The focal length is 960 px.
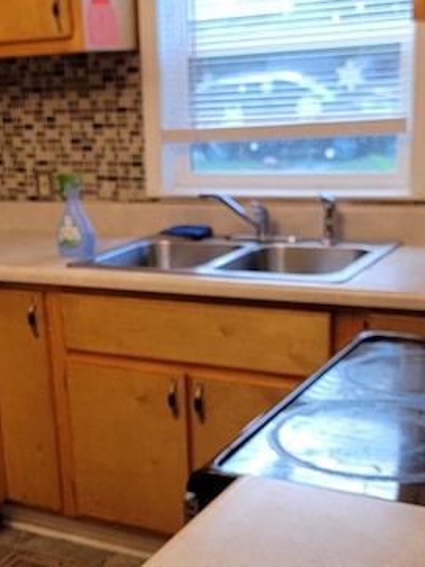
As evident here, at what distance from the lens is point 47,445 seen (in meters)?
2.85

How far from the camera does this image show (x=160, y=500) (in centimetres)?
271

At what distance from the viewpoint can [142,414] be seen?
8.76 feet

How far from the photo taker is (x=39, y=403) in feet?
9.29

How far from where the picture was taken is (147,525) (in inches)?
108

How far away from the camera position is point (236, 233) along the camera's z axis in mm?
3066

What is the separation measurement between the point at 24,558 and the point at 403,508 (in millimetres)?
1974

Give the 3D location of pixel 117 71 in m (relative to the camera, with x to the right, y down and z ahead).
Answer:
(-0.31, -0.69, 3.18)

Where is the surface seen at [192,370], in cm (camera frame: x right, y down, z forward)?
(-5, 24, 258)

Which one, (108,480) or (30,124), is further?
(30,124)

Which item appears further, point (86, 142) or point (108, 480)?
point (86, 142)

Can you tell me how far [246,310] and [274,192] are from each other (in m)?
0.69

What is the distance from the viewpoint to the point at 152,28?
10.2ft

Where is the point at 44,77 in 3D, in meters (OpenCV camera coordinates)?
(-0.57, -0.70, 3.29)

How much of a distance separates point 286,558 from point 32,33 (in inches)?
88.2

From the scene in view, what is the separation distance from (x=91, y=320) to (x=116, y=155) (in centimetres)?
76

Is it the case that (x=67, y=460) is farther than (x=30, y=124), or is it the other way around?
(x=30, y=124)

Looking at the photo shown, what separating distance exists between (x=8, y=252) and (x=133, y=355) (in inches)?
23.9

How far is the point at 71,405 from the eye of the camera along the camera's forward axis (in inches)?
109

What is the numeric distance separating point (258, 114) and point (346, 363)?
5.19 ft

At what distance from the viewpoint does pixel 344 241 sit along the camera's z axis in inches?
114
